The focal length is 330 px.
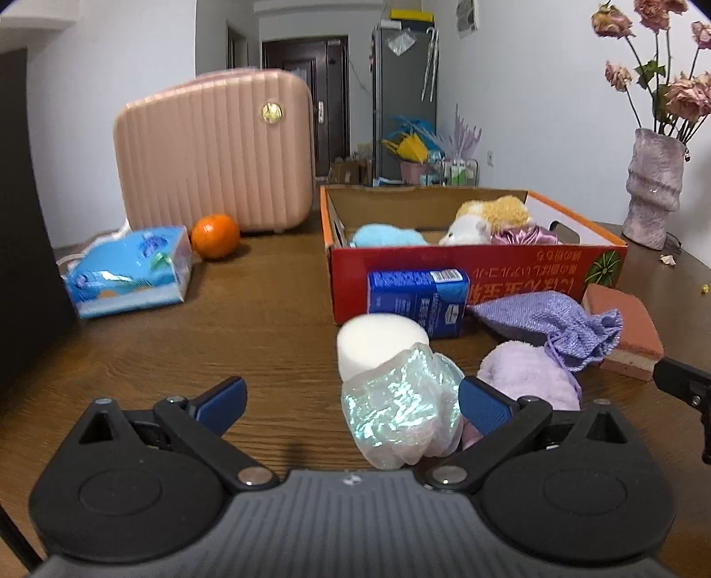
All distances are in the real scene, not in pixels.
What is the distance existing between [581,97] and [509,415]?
4.290 feet

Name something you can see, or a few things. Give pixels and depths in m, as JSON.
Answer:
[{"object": "table", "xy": [267, 320], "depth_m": 0.290}, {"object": "red box", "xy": [480, 276], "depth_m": 0.266}]

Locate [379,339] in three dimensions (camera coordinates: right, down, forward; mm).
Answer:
(16, 26, 205)

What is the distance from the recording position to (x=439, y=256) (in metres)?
0.250

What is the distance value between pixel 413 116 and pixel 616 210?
2294 millimetres

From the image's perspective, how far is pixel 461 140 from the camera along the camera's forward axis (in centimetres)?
210.7

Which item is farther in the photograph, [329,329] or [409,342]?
[329,329]

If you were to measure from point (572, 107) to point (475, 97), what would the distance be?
1039 mm

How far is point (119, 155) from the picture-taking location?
37.1 cm

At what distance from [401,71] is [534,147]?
1796mm

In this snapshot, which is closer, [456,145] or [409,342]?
[409,342]

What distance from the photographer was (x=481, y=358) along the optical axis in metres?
0.240

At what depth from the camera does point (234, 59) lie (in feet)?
9.552

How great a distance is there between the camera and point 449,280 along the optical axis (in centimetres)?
23.5

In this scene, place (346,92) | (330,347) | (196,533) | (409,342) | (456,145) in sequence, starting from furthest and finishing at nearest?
(346,92)
(456,145)
(330,347)
(409,342)
(196,533)

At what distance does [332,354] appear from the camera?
0.250 metres

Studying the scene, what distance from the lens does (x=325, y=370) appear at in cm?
23.5

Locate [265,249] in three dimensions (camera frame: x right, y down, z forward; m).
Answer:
(-0.117, -0.064, 0.432)
